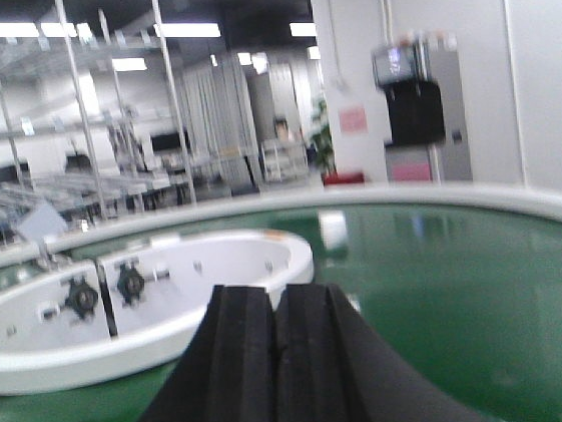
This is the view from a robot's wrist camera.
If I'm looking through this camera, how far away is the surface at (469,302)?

67.2 cm

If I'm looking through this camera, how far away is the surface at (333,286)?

11.9 cm

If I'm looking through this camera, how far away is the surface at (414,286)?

76.0 cm

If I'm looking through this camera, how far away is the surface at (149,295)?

114.7 cm

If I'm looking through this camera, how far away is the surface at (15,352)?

91.8 cm

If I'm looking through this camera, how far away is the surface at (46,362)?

60.7 cm

